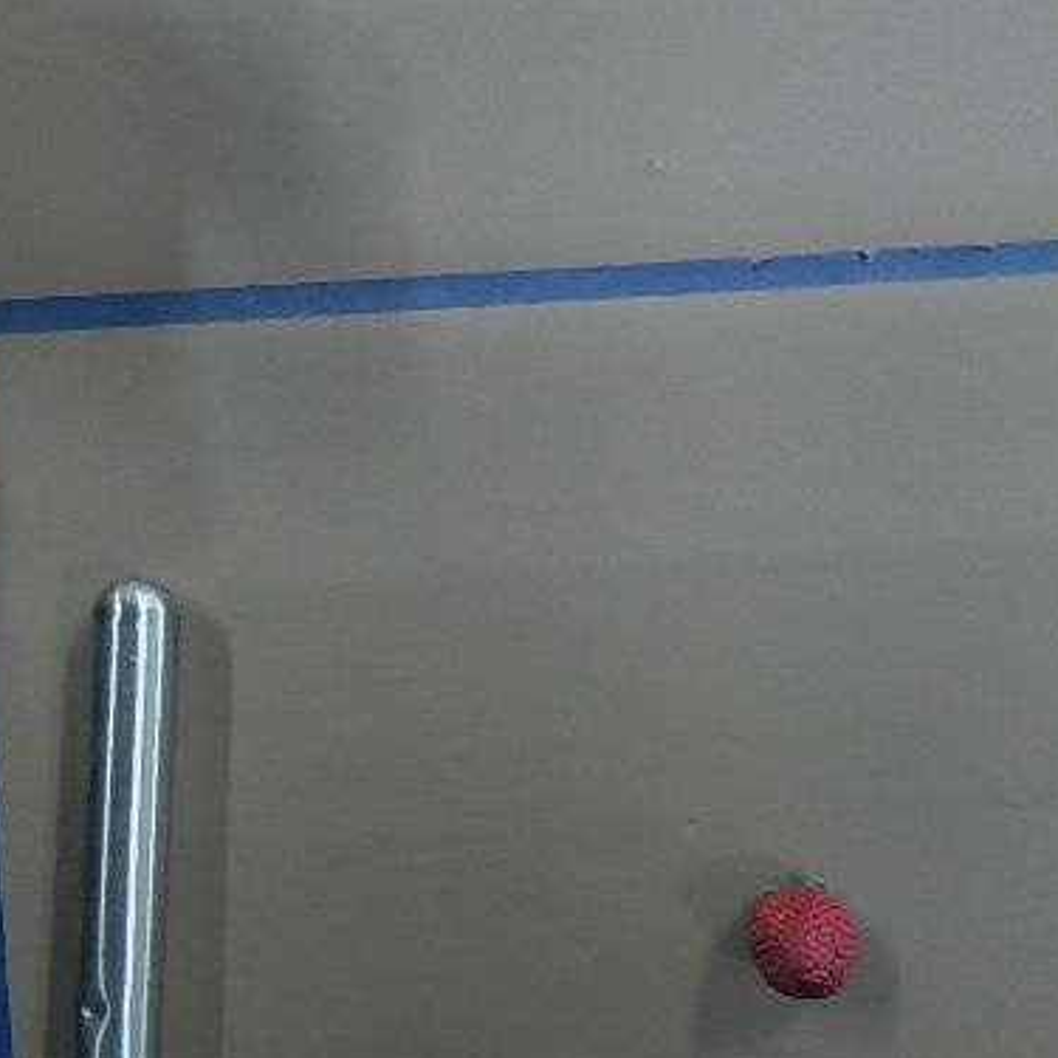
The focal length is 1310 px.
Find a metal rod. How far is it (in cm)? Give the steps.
Pixel: (134, 619)
Edge pixels: (86, 896), (162, 899)
Size in pixels = √((162 − 86)² + (899 − 896)²) = 76 px
Physical size ≈ 2.1 cm
Depth = focal length × physical size / size in pixels = 1310 × 2.1 / 76 = 36.2 cm
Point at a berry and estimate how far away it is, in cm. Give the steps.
Pixel: (799, 932)
Edge pixels: (761, 900), (844, 984)
Size in pixels = √((844 − 761)² + (984 − 900)²) = 118 px
Physical size ≈ 3.1 cm
Depth = focal length × physical size / size in pixels = 1310 × 3.1 / 118 = 34.4 cm
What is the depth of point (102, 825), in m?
0.36
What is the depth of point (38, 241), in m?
0.38
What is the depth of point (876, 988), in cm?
38.1
